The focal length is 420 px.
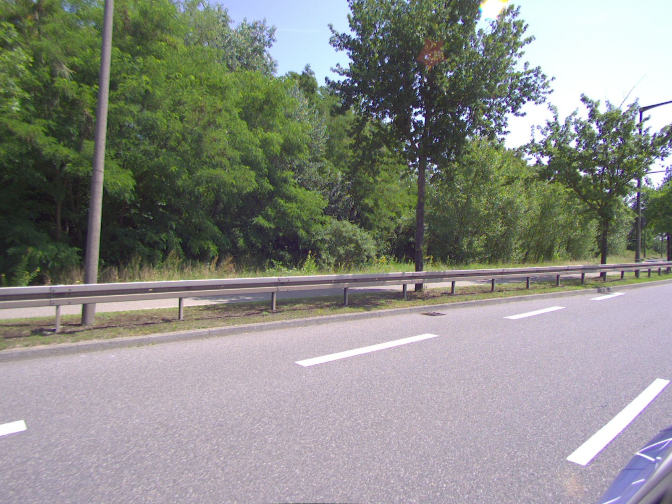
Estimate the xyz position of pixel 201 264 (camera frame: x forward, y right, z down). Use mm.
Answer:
(15517, -5078, 458)

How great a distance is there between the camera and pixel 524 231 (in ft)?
95.8

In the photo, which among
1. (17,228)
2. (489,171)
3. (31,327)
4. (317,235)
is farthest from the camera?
(489,171)

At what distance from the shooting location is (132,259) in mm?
13219

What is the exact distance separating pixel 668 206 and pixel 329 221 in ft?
73.7

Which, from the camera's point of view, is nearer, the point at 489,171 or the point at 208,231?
the point at 208,231

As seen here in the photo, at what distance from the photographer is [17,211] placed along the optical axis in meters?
11.6

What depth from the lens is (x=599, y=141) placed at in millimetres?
17642

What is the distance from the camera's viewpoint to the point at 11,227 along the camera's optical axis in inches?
439

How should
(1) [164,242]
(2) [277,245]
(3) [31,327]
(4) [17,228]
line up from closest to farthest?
(3) [31,327] < (4) [17,228] < (1) [164,242] < (2) [277,245]

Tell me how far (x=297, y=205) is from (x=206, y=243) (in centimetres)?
422

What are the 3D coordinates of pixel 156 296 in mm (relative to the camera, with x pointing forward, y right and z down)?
(7148, -3140, 748)

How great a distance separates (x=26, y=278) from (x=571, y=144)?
18.7 meters

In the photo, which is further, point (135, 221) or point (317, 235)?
point (317, 235)

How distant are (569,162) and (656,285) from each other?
235 inches

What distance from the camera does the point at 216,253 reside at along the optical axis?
18.5 m

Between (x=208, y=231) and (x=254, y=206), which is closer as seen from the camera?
(x=208, y=231)

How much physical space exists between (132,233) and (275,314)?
8302mm

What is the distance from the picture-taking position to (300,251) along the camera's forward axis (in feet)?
72.1

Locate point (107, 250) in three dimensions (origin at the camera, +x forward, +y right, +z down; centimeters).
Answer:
(1389, -783, -6)

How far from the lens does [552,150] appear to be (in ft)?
65.9

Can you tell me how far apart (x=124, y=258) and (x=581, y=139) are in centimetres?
1768

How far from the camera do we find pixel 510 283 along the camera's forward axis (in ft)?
52.4
